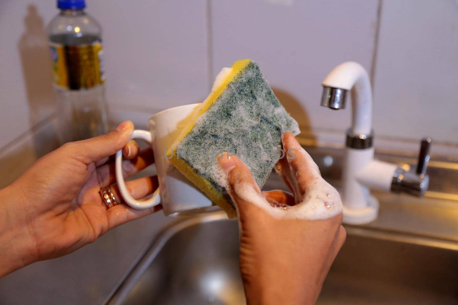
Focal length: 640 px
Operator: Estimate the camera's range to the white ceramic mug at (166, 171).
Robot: 58.6cm.
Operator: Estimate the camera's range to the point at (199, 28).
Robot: 78.9cm.
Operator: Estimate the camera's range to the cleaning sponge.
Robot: 57.2cm.
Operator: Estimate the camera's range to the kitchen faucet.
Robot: 70.8cm.
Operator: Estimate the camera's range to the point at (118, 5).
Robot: 80.9cm.
